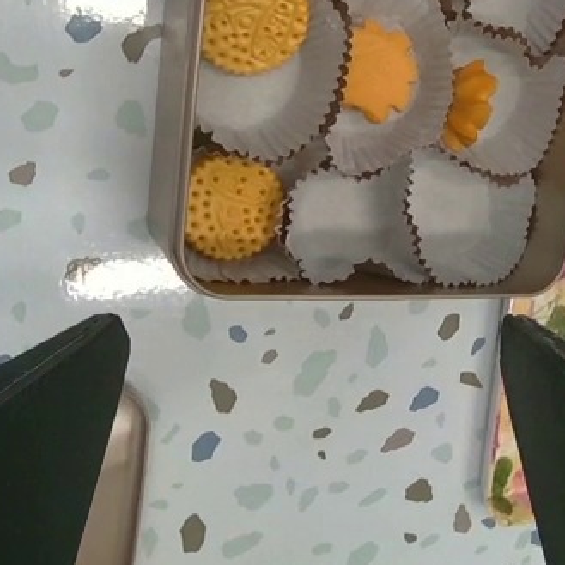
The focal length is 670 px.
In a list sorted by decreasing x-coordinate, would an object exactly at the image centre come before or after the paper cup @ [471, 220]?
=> After
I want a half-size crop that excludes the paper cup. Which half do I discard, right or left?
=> Right
